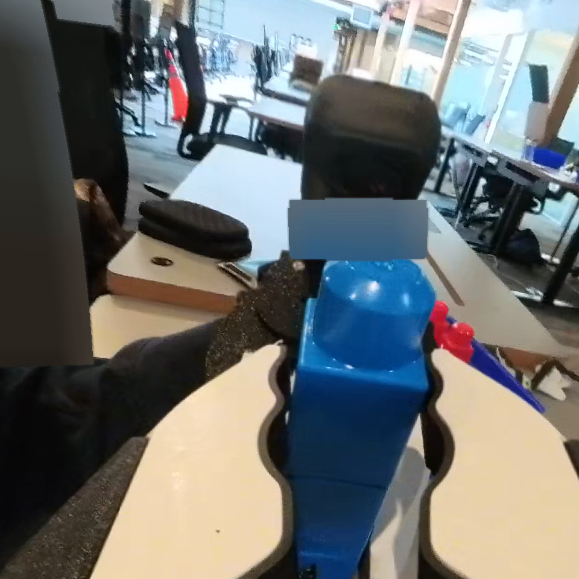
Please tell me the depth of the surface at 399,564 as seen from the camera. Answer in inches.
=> 5.9
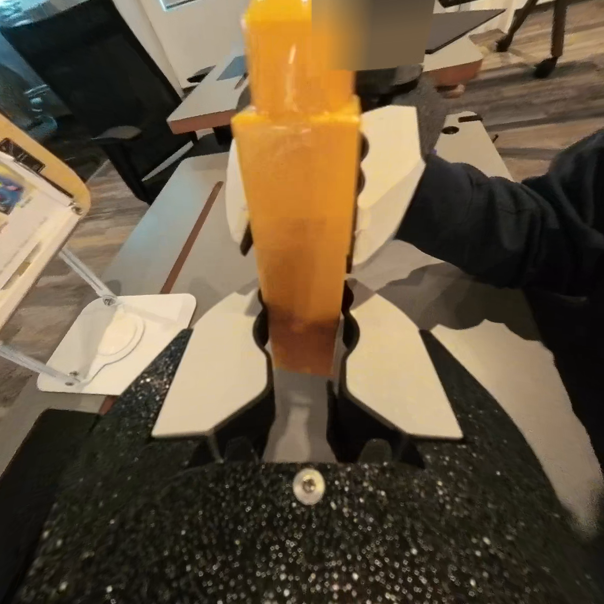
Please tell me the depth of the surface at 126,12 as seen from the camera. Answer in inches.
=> 113.8
